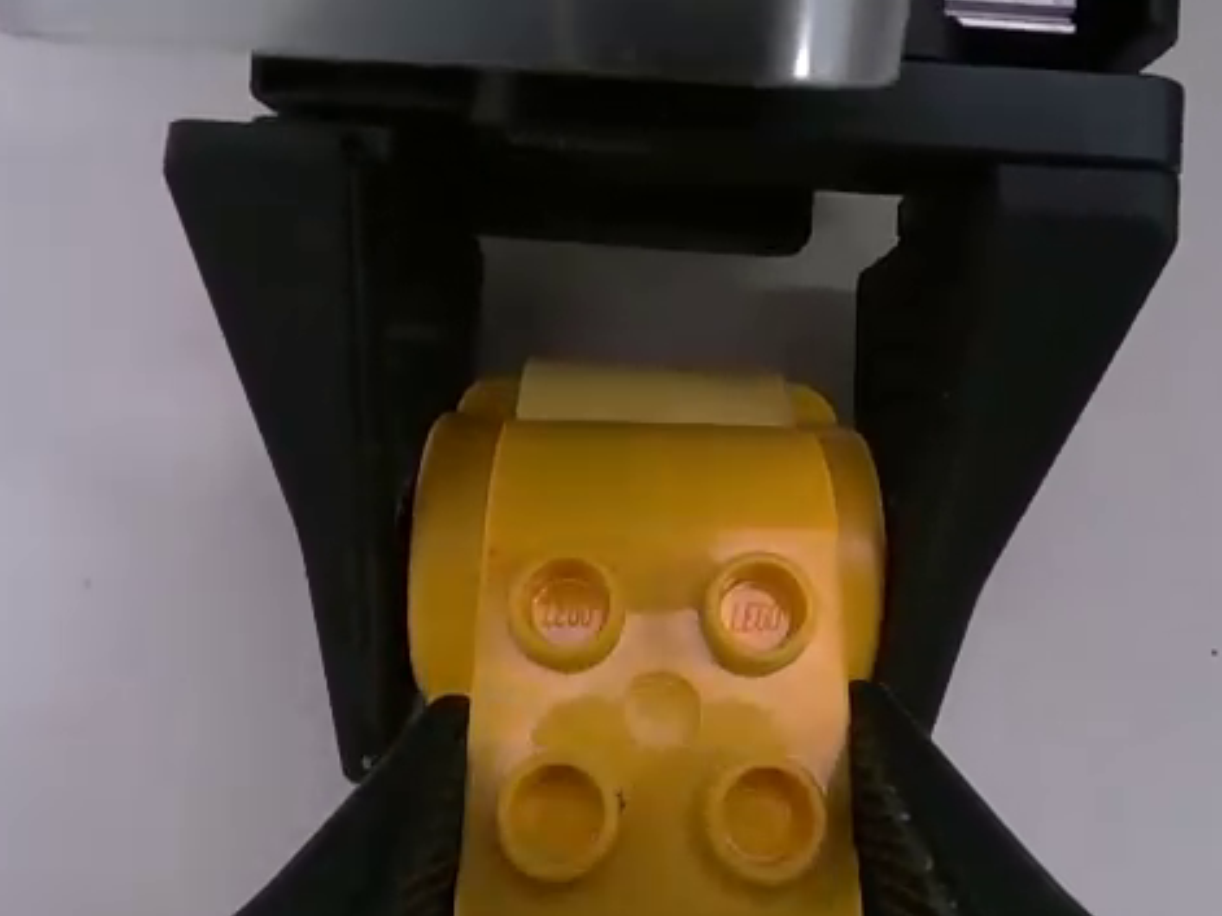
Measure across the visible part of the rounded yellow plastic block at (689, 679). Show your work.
Actual size ≈ 3.9 cm
Edge pixels: (419, 679), (849, 679)
Size in the image = 849 - 419 = 430 px
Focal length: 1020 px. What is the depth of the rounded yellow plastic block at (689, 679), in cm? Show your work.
Distance = focal length · actual size / size in the image = 1020 · 3.9 / 430 = 9.3 cm
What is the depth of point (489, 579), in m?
0.089
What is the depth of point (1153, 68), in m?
0.198
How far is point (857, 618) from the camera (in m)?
0.098
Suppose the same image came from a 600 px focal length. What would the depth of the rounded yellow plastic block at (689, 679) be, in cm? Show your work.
Distance = focal length · actual size / size in the image = 600 · 3.9 / 430 = 5.4 cm
